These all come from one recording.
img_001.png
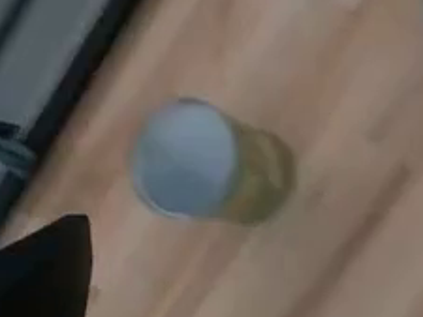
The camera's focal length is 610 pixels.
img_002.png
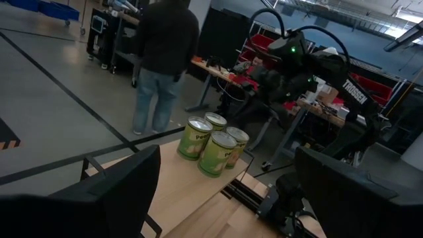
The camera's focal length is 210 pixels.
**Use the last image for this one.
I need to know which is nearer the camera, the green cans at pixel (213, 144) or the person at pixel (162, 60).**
the green cans

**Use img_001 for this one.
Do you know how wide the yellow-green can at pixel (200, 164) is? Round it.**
6 cm

